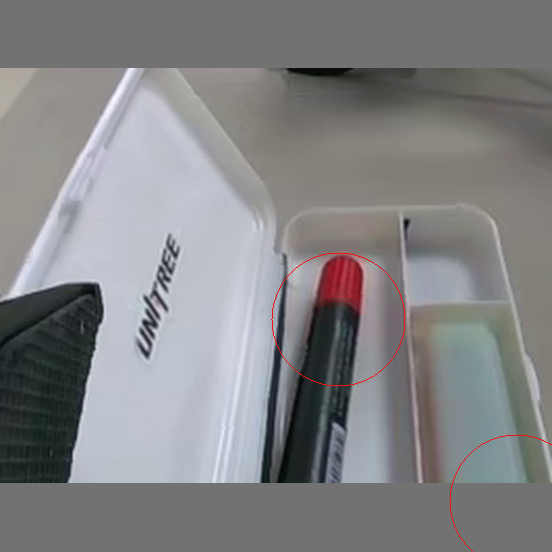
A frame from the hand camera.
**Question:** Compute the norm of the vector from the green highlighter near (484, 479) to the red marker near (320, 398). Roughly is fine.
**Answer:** Around 0.06 m

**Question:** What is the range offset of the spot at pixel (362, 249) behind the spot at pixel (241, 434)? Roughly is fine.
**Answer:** Around 0.08 m

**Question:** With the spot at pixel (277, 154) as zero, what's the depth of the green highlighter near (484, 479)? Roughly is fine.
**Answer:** Around -0.16 m

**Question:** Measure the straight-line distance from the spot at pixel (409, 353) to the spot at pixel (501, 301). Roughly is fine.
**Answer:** Around 0.04 m

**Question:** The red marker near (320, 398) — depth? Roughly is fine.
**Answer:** Around 0.26 m

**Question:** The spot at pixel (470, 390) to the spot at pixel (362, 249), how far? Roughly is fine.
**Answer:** Around 0.09 m

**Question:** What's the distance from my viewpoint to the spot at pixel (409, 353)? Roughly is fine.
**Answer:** Around 0.28 m

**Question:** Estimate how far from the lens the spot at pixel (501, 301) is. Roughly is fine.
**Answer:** Around 0.29 m

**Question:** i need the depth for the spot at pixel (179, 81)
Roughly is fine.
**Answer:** Around 0.30 m

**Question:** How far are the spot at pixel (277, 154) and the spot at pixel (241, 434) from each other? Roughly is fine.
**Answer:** Around 0.18 m

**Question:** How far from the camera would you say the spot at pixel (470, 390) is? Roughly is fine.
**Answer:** Around 0.26 m

